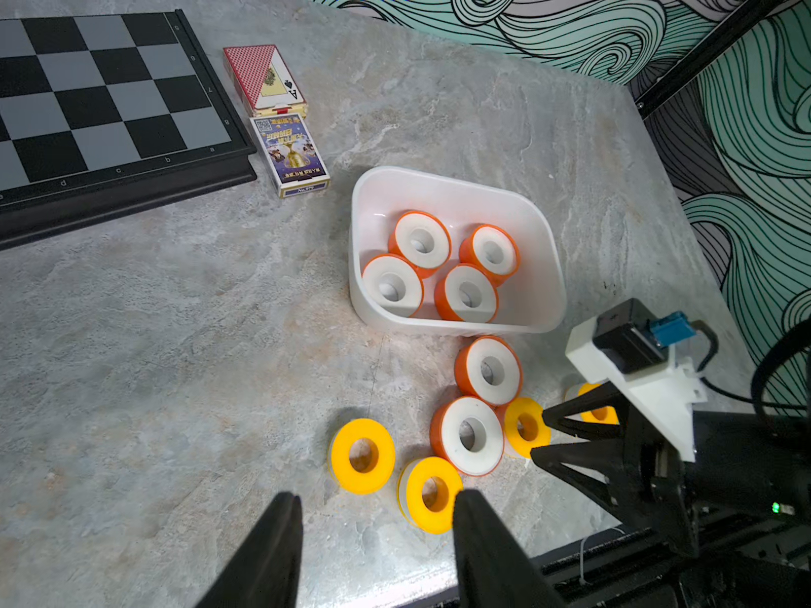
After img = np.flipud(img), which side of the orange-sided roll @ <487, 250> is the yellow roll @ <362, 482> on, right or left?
left
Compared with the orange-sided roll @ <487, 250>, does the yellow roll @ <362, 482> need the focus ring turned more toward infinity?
no
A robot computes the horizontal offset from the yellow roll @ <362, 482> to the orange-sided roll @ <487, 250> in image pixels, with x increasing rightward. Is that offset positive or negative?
positive
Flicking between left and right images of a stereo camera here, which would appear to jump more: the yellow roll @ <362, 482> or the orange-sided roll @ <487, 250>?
the yellow roll
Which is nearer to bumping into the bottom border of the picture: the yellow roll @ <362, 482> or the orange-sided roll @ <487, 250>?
the yellow roll
